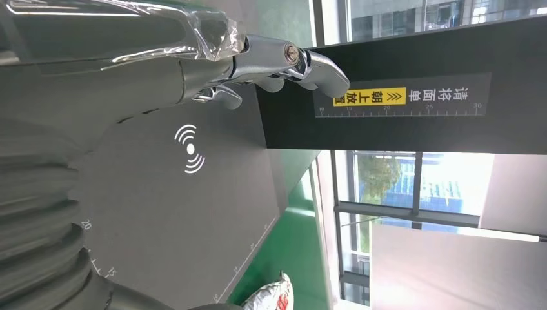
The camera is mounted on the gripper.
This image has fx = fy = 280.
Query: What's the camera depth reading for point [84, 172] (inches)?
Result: Approximately 8.3 inches
